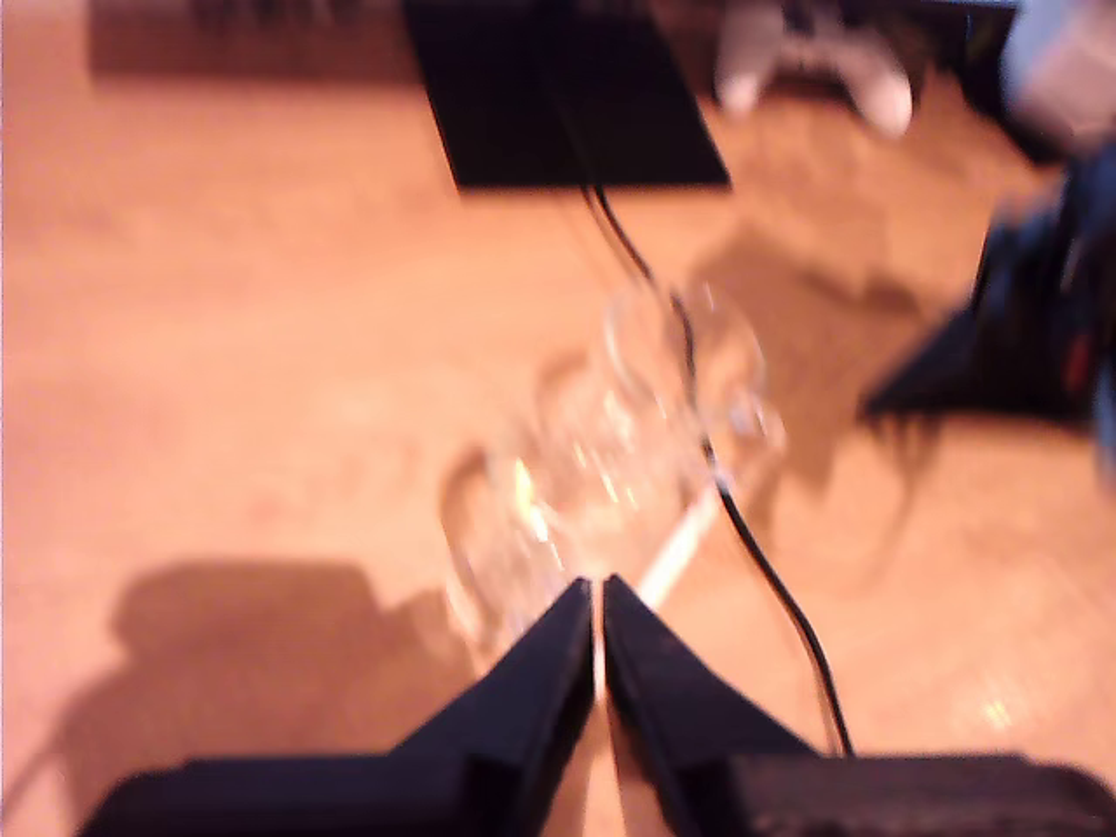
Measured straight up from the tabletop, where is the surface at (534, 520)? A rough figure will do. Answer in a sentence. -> It's 0.00 m up.
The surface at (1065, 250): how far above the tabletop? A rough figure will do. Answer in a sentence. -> Its height is 0.19 m.
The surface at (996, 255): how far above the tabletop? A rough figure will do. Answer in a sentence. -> It's 0.18 m up.
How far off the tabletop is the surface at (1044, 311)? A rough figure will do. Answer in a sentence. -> Its height is 0.18 m.
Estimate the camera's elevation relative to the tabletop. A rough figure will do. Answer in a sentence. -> The camera is at 0.33 m.
